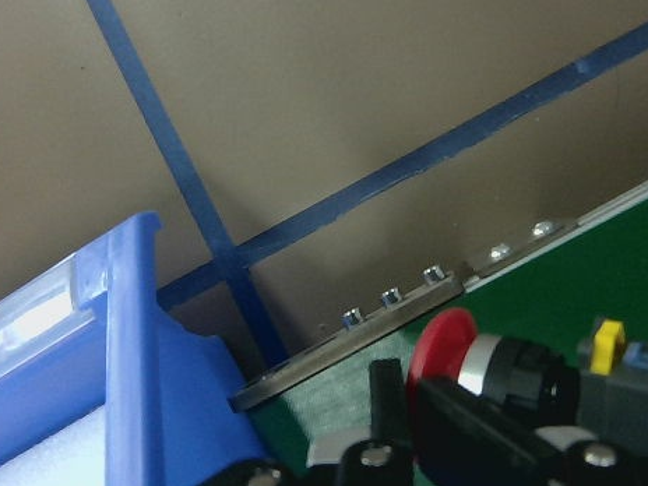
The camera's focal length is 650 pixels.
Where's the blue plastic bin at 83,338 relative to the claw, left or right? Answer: left
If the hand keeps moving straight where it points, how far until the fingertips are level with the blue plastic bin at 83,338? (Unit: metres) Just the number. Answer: 0.048
